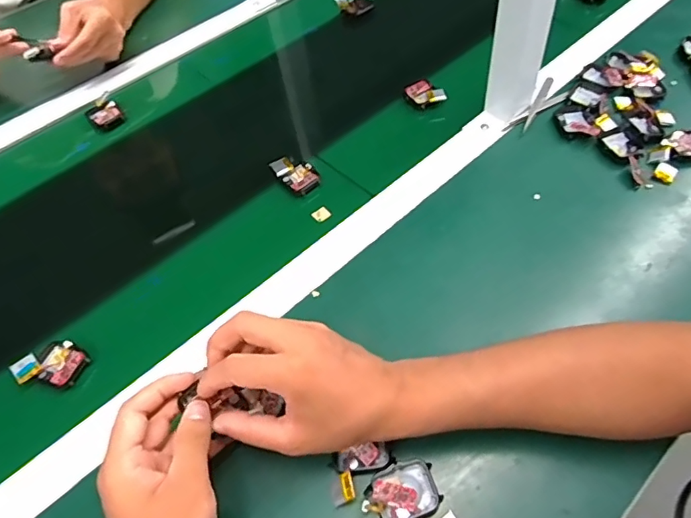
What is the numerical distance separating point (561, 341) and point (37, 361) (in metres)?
0.429

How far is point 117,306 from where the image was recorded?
0.478 metres

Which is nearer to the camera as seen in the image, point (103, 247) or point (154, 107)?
point (154, 107)

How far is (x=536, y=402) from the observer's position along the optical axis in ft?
1.067

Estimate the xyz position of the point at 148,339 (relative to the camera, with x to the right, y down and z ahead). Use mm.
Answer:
(-181, 75, 476)

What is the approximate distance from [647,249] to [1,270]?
3.623ft

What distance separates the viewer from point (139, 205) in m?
1.037

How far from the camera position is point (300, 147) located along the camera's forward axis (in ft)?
3.237

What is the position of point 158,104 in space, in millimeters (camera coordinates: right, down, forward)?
(-247, -206, 681)

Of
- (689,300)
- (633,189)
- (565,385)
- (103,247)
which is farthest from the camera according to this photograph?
(103,247)

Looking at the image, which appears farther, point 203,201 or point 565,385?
point 203,201

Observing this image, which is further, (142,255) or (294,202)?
(142,255)

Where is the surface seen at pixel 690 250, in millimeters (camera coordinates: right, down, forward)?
(314, -8, 438)

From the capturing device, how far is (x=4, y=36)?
63.1 cm

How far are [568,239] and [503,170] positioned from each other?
100 millimetres

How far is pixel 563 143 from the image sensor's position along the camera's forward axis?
53.4 centimetres

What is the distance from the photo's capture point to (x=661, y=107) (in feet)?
1.779

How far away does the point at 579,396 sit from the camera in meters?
0.317

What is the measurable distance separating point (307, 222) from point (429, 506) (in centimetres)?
29.2

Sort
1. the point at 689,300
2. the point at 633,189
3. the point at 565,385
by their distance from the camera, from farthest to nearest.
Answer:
1. the point at 633,189
2. the point at 689,300
3. the point at 565,385

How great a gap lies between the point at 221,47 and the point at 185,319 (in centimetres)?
53.3

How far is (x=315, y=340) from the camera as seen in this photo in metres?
0.327

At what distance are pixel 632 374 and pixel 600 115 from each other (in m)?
0.341
